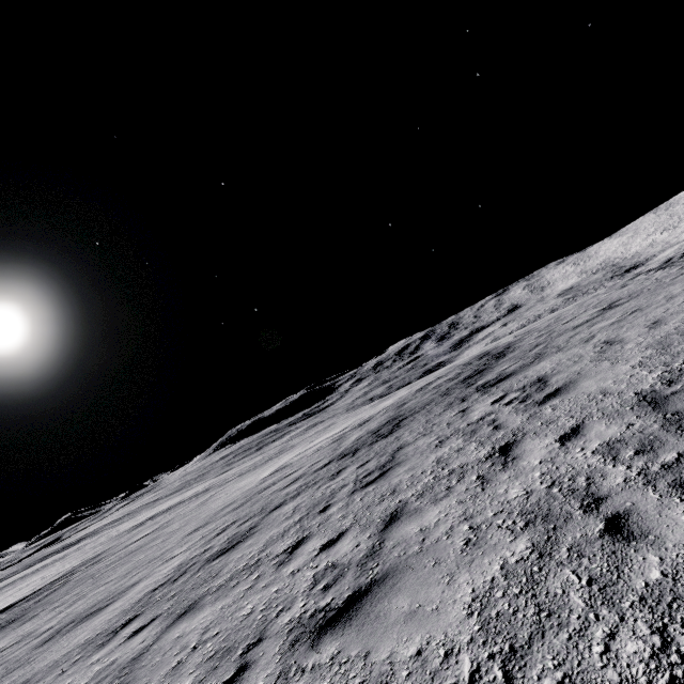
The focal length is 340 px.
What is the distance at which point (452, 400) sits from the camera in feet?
40.0

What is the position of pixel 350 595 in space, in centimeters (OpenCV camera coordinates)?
(9, 298, 401)

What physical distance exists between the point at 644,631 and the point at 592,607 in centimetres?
33

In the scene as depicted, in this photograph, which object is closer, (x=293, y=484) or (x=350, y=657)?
(x=350, y=657)

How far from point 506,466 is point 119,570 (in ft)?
49.4

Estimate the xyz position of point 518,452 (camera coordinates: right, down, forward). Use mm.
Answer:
(2794, 1747, 5402)

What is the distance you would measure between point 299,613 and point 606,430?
184 inches

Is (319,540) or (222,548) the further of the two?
(222,548)

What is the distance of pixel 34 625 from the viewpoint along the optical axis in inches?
438

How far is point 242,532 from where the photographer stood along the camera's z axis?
30.6ft

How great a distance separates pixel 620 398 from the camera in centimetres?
545

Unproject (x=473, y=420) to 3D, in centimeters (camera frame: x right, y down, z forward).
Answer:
(322, 192, 835)

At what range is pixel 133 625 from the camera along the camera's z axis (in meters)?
6.71

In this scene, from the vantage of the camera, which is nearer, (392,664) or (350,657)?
(392,664)

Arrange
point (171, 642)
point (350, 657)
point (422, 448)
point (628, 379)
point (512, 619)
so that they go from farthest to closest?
point (422, 448) → point (628, 379) → point (171, 642) → point (350, 657) → point (512, 619)

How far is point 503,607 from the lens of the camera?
2.81 meters

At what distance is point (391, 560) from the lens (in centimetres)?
428

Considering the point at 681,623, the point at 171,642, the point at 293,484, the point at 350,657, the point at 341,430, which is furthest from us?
the point at 341,430

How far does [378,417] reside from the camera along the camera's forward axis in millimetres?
17766

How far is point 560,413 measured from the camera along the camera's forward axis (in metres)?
6.09

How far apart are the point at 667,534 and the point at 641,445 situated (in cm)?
160

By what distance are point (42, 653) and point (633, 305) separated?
20.2m

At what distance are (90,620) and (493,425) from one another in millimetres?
10975
